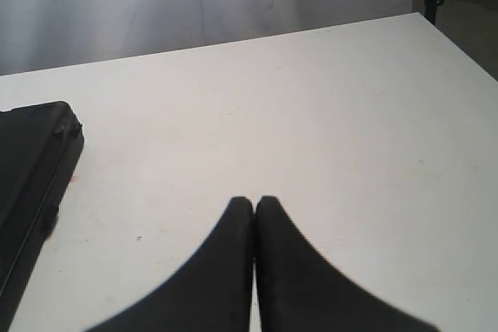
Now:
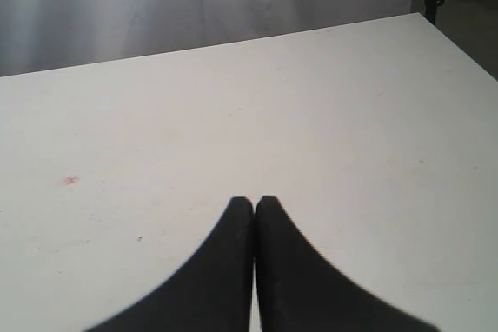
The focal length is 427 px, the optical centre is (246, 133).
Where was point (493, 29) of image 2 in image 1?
[493, 29]
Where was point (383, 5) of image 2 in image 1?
[383, 5]
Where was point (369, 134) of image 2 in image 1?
[370, 133]
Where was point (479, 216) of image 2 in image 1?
[480, 216]
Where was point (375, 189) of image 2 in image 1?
[375, 189]
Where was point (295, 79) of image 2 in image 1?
[296, 78]
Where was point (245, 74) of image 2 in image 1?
[245, 73]
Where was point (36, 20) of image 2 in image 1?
[36, 19]
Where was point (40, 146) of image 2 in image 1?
hidden
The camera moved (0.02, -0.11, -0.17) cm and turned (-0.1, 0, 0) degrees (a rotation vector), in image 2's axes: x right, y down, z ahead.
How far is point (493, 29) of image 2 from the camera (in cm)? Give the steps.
In image 1: (493, 29)
Lens distortion: small
With the camera's turn undone = (493, 29) rotated by (0.1, 0, 0) degrees = (493, 28)
Parallax in y = 28 − 29 = -1 px, too small to triangulate
Depth ≈ 204.5 cm
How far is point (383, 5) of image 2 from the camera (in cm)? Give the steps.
In image 1: (383, 5)
Lens distortion: small
With the camera's turn undone = (383, 5) rotated by (0.1, 0, 0) degrees = (383, 4)
Parallax in y = 4 − 5 = -1 px, too small to triangulate
Depth ≈ 80.8 cm
